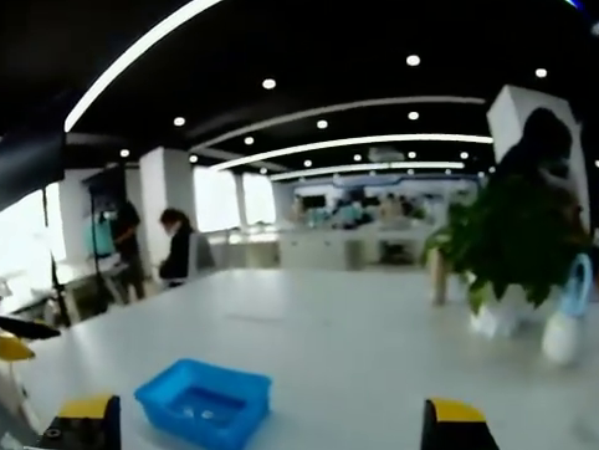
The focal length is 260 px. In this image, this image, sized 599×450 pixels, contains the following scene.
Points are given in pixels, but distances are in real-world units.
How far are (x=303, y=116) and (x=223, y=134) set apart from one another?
1.29 m

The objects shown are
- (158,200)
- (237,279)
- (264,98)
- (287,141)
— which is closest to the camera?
(237,279)

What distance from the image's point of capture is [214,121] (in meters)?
3.49

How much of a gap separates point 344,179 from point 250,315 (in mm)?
4650

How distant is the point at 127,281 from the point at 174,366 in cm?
240.7

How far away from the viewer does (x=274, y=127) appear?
13.914 ft

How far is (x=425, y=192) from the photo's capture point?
485.9cm

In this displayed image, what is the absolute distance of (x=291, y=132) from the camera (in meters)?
4.52

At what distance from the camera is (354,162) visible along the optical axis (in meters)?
5.18

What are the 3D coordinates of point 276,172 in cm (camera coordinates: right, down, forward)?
(-43.1, -103.9, 508.9)

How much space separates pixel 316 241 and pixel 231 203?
2.86 metres

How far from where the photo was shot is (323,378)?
1.271 feet

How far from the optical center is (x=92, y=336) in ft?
1.73

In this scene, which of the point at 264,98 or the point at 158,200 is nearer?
the point at 264,98

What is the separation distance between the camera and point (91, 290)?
2.12m

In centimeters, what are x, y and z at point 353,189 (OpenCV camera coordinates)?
(104.3, -69.9, 501.4)

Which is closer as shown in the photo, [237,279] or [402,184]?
[237,279]

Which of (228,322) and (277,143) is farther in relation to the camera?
(277,143)

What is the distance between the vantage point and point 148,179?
362.6 cm

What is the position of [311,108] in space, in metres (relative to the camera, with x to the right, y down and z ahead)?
(0.199, -1.659, 3.501)

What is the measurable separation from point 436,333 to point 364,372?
0.747 feet

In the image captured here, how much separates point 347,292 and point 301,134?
420.5 centimetres

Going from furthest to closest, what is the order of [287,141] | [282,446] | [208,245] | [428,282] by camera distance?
[287,141] > [208,245] > [428,282] > [282,446]
